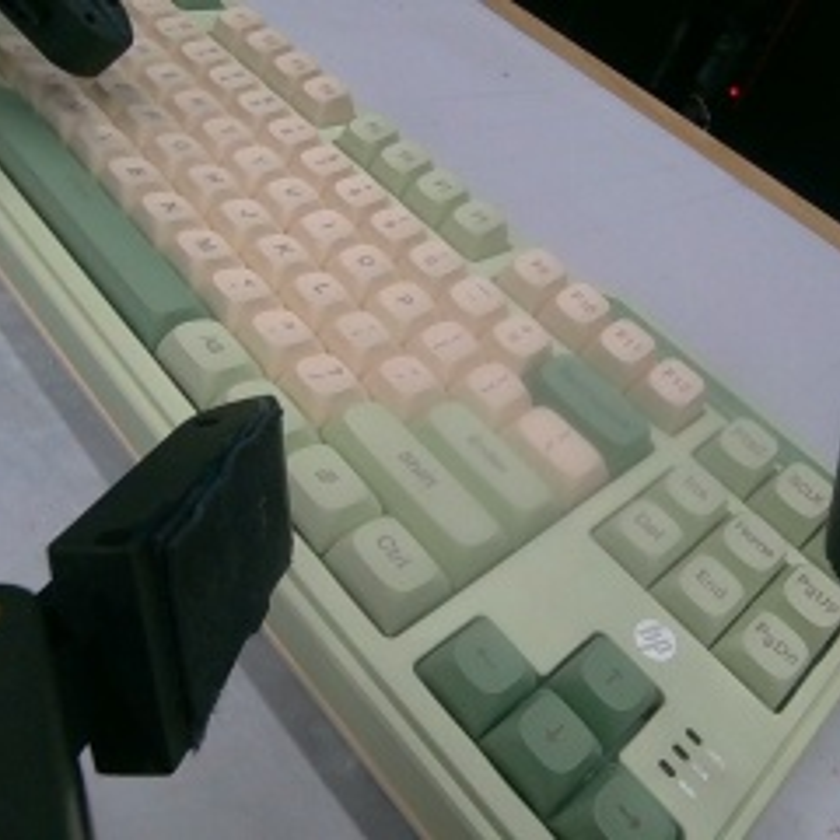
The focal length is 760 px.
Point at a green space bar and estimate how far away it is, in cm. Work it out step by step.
Location: (138, 278)
Edges: (56, 230), (102, 193)
Size in pixels = √((102 - 56)² + (230 - 193)²) = 59 px
Physical size ≈ 1.6 cm
Distance from the camera = focal length × physical size / size in pixels = 760 × 1.6 / 59 = 20.6 cm
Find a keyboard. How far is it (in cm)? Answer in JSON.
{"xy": [575, 638], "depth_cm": 16.4}
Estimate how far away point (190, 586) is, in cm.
7.1
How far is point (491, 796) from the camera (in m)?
0.136
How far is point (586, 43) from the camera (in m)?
1.536
